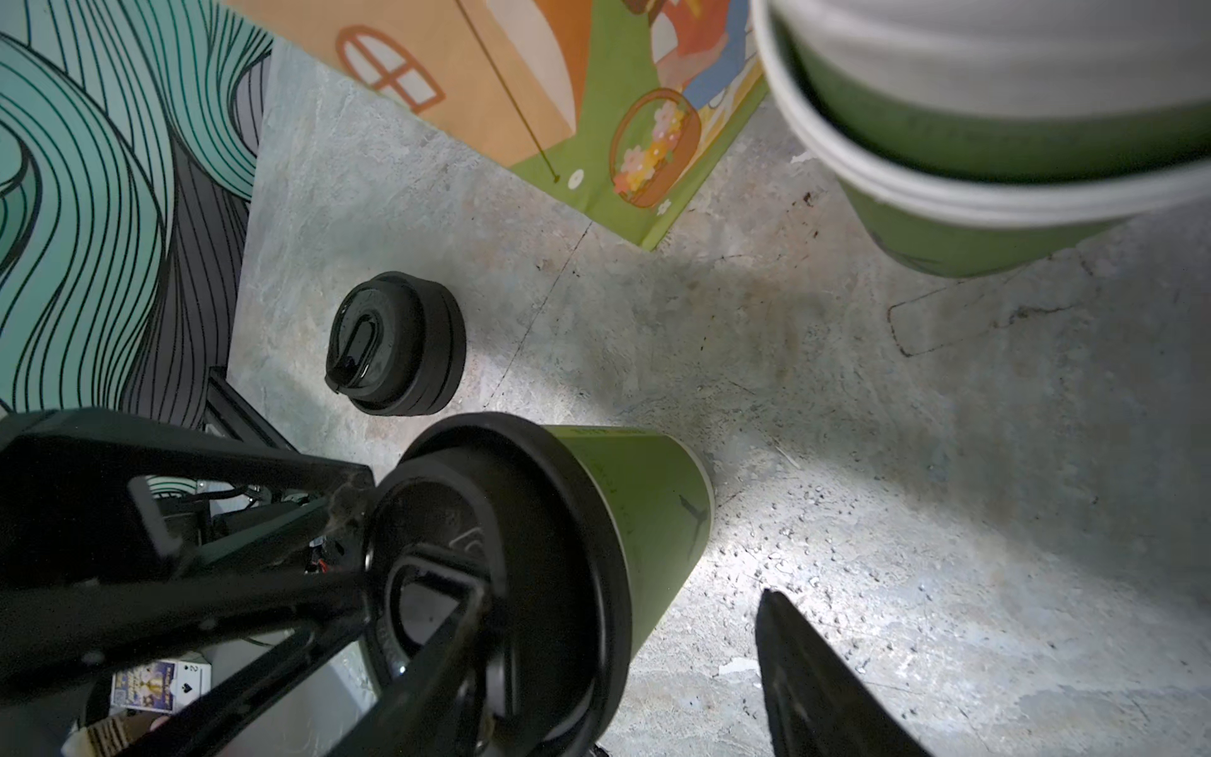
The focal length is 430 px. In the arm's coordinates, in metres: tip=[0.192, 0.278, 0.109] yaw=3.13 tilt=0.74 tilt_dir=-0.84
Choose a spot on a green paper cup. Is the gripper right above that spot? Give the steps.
Green paper cup: pixel (670, 545)
Spot straight below the gripper: (622, 614)
Error right in the image ≈ -0.008 m, ignoring height (the point only appears right of the landing spot because of the viewpoint)
Error up in the image ≈ 0.003 m
Image right, in the arm's axes = (cos(yaw), sin(yaw)) = (cos(3.13), sin(3.13)) = (-1.000, 0.012)
Image up, in the arm's axes = (-sin(yaw), cos(yaw)) = (-0.012, -1.000)
Move = error right * image right + error up * image up = -0.008 * (-1.000, 0.012) + 0.003 * (-0.012, -1.000) = (0.008, -0.003) m
Goal = tip + move = (0.192, 0.278) + (0.008, -0.003) = (0.200, 0.275) m
Distance to move = sqrt(0.008^2 + (-0.003)^2) = 0.009 m
Lined up (within 0.02 m)? 0.009 < 0.02, so yes
